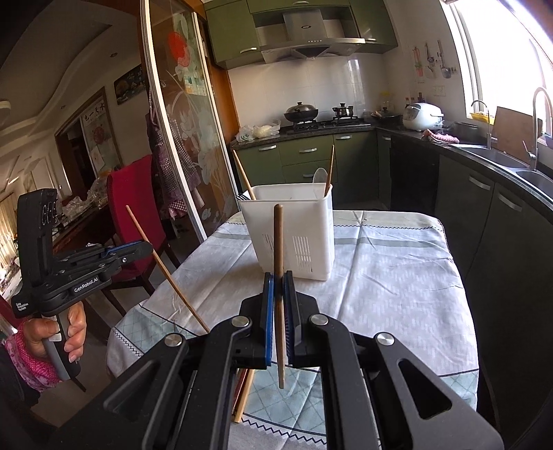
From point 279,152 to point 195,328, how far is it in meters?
1.637

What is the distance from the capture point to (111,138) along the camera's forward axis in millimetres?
2208

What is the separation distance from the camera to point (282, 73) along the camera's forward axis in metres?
1.785

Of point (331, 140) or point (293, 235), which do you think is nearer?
point (293, 235)

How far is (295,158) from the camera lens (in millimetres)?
1746

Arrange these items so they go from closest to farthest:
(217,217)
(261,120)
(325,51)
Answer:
(217,217) → (325,51) → (261,120)

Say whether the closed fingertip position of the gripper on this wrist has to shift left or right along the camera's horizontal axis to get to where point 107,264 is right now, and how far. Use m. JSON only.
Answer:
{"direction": "left", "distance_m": 0.155}

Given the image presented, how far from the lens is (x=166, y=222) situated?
2.140 m

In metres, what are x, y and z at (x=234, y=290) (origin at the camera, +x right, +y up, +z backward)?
(-0.076, -0.116, -0.382)

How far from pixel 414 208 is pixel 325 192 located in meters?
1.248

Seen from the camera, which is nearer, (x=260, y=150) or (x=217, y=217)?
(x=217, y=217)

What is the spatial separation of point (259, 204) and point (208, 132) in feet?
4.291

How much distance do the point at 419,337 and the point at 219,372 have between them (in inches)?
11.41

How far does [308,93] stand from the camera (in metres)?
1.876

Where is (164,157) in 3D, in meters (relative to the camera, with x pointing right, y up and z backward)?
(-0.660, 0.425, -1.107)

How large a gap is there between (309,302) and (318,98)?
231.2 centimetres

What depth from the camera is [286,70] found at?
1.766 metres

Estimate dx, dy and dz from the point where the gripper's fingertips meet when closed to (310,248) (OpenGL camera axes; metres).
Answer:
(0.055, 0.005, -0.197)

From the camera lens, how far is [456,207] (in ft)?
2.412

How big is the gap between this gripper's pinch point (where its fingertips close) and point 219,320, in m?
0.248

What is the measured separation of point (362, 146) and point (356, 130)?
0.153 metres

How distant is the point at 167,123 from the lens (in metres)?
0.810

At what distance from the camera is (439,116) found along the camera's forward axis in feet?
3.371

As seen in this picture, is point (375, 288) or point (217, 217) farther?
point (217, 217)

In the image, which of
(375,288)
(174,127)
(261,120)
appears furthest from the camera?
(261,120)

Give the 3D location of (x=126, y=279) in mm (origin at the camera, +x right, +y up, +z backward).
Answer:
(-845, -292, -976)

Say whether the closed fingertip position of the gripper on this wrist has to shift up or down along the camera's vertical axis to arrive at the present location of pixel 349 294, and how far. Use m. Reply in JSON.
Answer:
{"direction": "down", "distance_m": 0.070}
